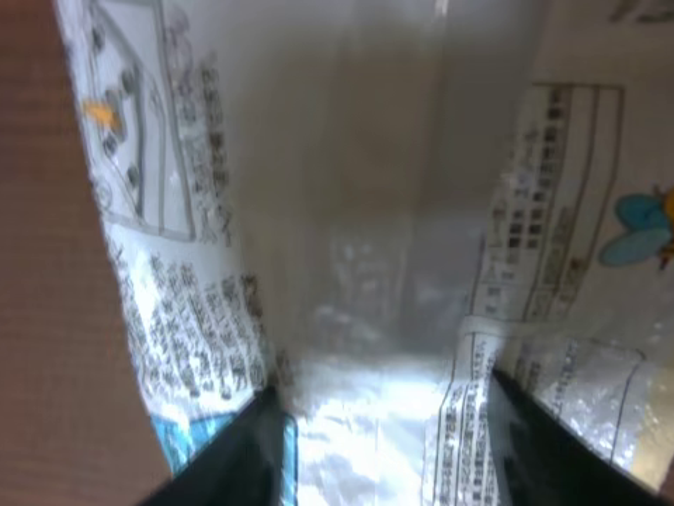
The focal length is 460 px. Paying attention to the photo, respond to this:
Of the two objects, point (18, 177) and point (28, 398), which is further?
point (28, 398)

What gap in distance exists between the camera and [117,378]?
144 millimetres

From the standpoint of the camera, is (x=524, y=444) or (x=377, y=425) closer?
(x=524, y=444)

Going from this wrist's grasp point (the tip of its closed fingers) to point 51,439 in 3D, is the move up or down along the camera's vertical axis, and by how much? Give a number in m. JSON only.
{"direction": "down", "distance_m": 0.029}

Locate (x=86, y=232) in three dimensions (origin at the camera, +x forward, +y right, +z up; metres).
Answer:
(0.123, -0.065, 0.005)

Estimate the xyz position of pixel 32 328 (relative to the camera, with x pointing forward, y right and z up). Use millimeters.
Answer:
(140, -89, -22)

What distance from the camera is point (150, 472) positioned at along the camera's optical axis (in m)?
0.161

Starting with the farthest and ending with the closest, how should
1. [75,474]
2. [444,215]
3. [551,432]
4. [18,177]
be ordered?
[75,474] > [18,177] > [444,215] > [551,432]

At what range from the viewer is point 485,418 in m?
0.096

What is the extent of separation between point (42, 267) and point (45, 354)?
0.031m

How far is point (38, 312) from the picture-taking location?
137 mm

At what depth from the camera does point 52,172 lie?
0.117 meters

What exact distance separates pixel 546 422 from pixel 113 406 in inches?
5.25

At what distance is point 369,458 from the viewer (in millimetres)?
104

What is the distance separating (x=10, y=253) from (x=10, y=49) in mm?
54

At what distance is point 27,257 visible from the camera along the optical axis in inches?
5.09

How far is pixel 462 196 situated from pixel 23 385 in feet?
0.491

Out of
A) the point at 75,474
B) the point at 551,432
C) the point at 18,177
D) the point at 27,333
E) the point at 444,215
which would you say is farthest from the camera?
the point at 75,474

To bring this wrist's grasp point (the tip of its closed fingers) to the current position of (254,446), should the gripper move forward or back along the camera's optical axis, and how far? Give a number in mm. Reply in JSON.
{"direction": "back", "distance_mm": 19}

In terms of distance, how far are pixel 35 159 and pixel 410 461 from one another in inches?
4.53

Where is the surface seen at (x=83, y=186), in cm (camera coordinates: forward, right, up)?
(11.7, -6.2, 1.6)

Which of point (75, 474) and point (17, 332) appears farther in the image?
point (75, 474)

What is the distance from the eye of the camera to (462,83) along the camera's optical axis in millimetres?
82

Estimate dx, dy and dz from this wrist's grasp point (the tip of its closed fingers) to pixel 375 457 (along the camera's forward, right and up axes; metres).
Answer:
(0.010, 0.002, -0.012)

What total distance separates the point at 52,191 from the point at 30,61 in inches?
1.20

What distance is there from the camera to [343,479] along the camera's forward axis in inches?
4.19

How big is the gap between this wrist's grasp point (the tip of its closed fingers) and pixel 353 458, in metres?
0.017
